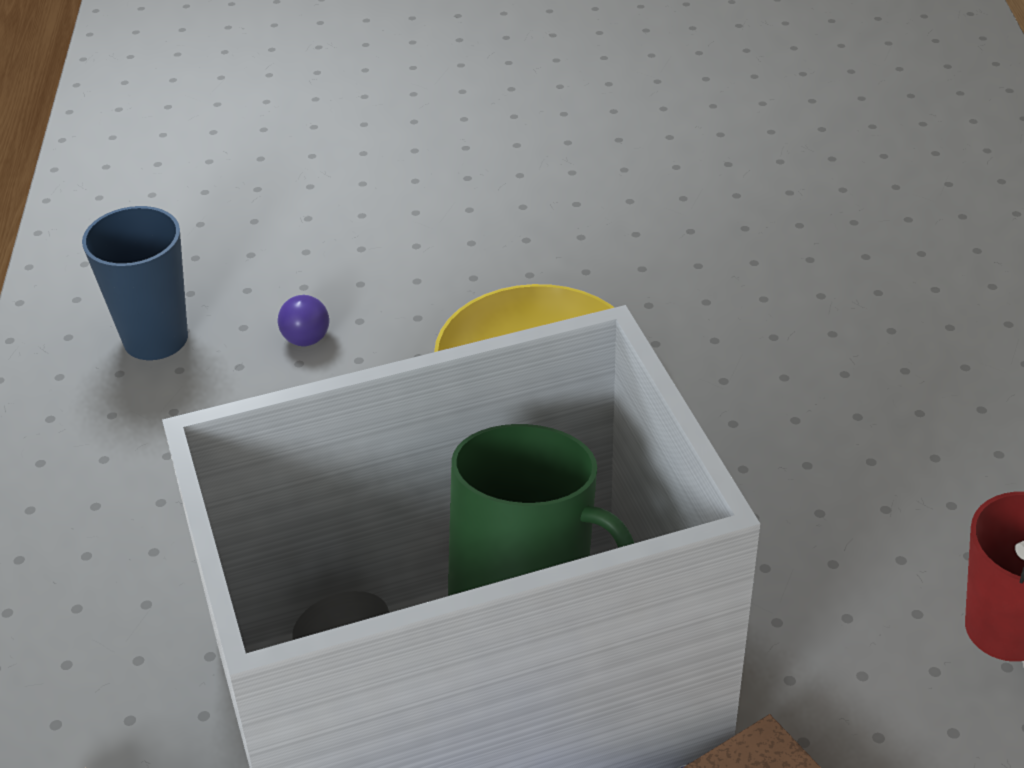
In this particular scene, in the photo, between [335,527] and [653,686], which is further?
[335,527]

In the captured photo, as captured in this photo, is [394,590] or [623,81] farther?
[623,81]

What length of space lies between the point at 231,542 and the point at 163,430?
0.261m

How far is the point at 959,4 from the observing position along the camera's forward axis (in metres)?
1.712

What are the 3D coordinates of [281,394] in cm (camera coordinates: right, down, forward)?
(-14.1, 0.6, 97.7)

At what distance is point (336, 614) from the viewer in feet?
3.428

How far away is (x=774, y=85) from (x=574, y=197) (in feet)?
0.897

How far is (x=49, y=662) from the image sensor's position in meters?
1.107

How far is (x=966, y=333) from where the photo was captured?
1.330 m

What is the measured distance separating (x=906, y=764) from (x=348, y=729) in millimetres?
376

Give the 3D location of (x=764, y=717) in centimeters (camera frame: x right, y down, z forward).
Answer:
(15.9, 21.0, 101.1)

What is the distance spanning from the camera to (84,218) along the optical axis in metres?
1.476

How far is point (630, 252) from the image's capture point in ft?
4.657

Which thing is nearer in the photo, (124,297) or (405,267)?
(124,297)

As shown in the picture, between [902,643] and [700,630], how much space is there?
0.227 metres

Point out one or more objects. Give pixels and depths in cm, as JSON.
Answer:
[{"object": "ball", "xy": [303, 320], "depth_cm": 130.9}]

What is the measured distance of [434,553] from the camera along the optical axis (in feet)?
3.644

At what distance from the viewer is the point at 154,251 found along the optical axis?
1326 mm
